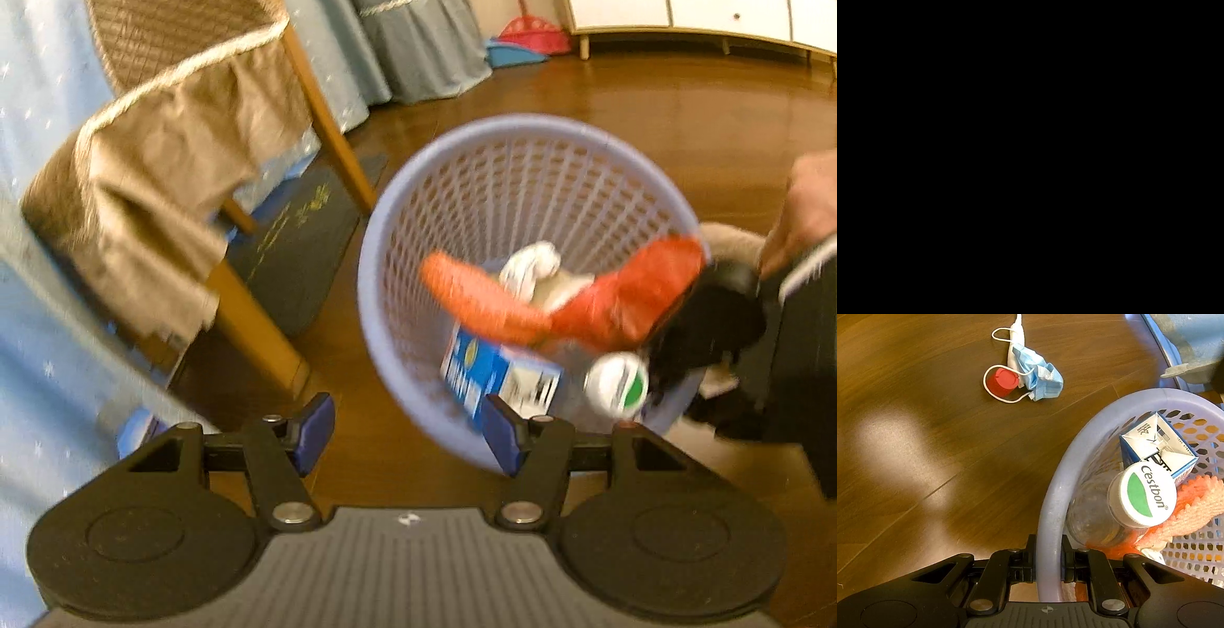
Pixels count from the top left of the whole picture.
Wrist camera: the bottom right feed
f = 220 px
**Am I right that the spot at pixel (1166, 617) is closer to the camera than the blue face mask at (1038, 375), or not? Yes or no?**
yes

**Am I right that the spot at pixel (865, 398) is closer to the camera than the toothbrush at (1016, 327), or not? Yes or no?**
yes

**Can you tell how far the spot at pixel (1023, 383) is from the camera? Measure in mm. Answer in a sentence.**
In camera coordinates, the spot at pixel (1023, 383) has a depth of 281 mm.

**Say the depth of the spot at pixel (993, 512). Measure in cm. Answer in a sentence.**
Along the camera's viewing axis, the spot at pixel (993, 512) is 26.9 cm out.

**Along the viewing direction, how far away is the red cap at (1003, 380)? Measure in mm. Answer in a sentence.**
The red cap at (1003, 380) sits 259 mm from the camera.

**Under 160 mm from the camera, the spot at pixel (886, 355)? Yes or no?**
no

